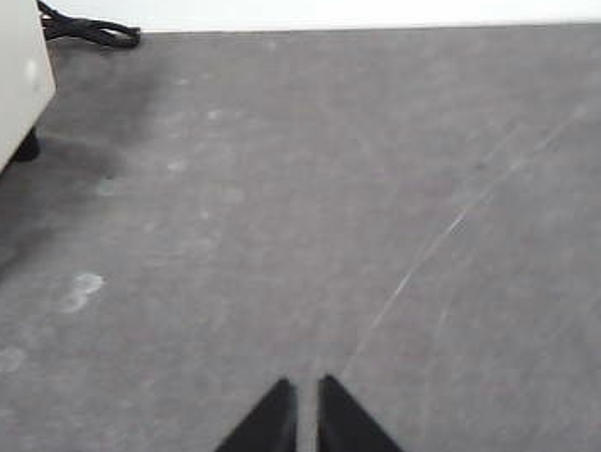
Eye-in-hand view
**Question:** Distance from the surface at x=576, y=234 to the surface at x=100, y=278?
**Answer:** about 24.2cm

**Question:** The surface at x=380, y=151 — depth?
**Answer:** about 48.5cm

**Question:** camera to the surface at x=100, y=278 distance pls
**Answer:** about 37.3cm

